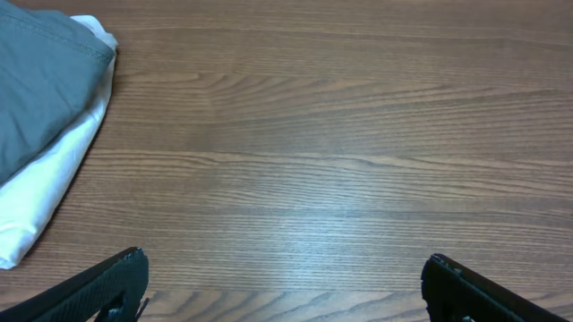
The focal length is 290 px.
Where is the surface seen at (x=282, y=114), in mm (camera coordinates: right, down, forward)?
(-7, -65, 393)

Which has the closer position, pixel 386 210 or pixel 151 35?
pixel 386 210

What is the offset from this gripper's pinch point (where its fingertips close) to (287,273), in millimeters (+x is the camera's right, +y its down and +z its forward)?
(1, 87, 221)

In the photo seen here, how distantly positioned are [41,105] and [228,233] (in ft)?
0.782

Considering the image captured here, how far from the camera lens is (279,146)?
0.375 m

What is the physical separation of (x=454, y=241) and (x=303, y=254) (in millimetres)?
180

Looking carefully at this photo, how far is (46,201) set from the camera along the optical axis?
302 millimetres

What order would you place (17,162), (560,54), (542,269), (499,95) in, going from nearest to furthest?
(17,162)
(542,269)
(499,95)
(560,54)

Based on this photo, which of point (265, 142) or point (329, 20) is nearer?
point (265, 142)

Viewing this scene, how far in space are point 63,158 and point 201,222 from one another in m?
0.168

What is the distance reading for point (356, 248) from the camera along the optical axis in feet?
1.084

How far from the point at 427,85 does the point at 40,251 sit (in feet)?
1.739

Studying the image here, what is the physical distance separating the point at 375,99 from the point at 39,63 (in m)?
0.403

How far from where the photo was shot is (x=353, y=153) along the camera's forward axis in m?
0.377

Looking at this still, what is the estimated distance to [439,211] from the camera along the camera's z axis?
0.353 metres

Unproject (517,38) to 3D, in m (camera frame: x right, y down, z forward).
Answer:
(0.380, -0.206, 0.477)

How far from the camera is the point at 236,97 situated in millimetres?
399

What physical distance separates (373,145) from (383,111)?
57 mm

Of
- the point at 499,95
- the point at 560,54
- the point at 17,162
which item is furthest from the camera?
the point at 560,54

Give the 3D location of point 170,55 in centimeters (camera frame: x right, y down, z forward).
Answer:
(-17.0, -15.6, 42.1)

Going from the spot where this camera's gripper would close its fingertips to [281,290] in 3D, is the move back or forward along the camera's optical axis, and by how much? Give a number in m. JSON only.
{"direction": "forward", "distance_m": 0.213}

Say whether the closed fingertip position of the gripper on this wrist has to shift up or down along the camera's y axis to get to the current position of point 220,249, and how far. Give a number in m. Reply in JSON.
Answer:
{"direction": "down", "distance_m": 0.063}

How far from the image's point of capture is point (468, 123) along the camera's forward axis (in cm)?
40.7

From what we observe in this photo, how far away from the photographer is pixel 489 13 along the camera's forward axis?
1.627 ft

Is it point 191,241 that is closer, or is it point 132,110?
point 191,241

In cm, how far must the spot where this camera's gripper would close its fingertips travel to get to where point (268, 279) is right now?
23.7

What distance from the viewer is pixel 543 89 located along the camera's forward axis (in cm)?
43.9
